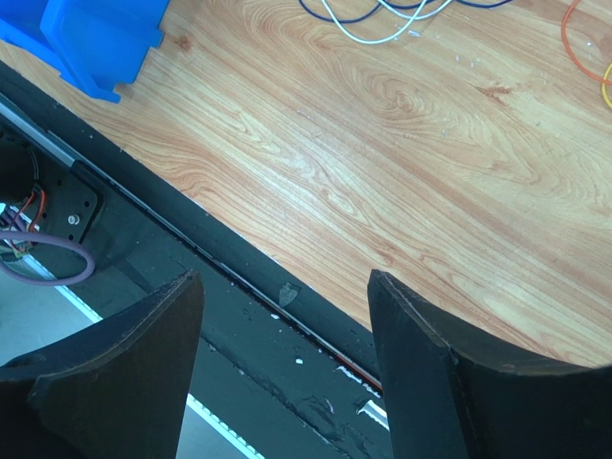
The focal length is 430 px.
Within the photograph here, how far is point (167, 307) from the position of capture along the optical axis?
0.346 ft

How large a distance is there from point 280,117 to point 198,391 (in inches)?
10.31

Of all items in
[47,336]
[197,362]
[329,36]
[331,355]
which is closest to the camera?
[329,36]

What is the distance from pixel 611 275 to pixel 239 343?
0.29 meters

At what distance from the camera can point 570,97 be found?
301mm

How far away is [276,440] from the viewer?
37.8 centimetres

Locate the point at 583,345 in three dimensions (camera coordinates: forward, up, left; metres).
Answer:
(0.312, -0.083, -0.198)

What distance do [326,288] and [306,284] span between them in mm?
26

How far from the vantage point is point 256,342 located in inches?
14.93

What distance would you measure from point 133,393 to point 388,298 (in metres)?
0.07

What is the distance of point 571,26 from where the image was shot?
297 millimetres

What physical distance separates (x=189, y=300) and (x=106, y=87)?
1.019ft

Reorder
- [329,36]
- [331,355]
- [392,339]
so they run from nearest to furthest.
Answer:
[392,339]
[329,36]
[331,355]

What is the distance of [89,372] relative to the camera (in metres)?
0.07

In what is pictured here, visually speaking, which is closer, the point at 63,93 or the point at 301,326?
the point at 301,326

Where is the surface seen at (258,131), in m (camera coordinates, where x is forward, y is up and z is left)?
(0.365, 0.084, 0.041)

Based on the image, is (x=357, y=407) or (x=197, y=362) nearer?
(x=357, y=407)

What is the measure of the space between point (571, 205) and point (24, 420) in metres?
0.34

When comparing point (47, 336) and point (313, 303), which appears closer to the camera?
point (313, 303)

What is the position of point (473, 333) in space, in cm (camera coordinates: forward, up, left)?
(8.9, -2.2, -3.4)

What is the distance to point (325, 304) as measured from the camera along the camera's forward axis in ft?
1.23

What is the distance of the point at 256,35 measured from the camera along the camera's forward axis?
1.175 feet

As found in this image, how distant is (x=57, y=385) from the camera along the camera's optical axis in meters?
0.06
